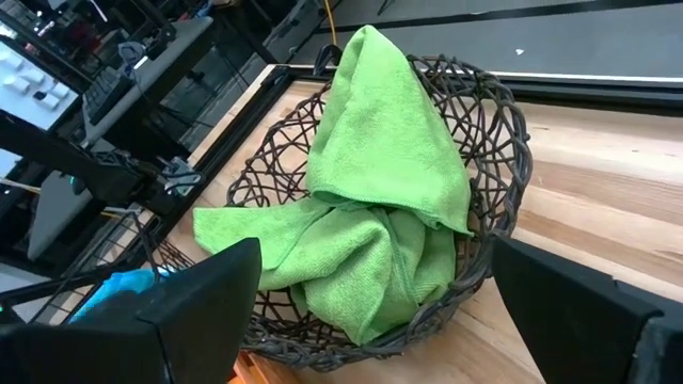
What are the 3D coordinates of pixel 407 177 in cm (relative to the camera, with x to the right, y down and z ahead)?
(5.0, -1.3, 29.4)

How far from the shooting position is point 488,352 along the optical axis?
266mm

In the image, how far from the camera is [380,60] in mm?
335

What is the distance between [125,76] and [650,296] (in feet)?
3.92

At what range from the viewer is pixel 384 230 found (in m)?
0.27

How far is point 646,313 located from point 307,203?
313mm

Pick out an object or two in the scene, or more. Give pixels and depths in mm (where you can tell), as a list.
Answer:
- round wire bowl (502,139)
- green towels (372,182): 285 mm

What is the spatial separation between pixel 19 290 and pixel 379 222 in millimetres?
650

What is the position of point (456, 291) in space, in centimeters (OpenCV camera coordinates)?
(6.1, 5.5, 19.5)

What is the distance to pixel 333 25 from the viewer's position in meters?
3.07

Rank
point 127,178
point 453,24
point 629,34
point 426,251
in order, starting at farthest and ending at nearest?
1. point 453,24
2. point 629,34
3. point 127,178
4. point 426,251

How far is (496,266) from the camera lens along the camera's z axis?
105 mm

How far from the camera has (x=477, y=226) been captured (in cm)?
31.6

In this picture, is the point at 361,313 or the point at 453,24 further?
the point at 453,24

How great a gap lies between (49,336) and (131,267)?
28.81 inches

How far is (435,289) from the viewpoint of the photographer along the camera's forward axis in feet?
0.91

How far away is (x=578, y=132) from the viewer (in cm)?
32.4

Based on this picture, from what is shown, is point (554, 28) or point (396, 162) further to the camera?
point (554, 28)
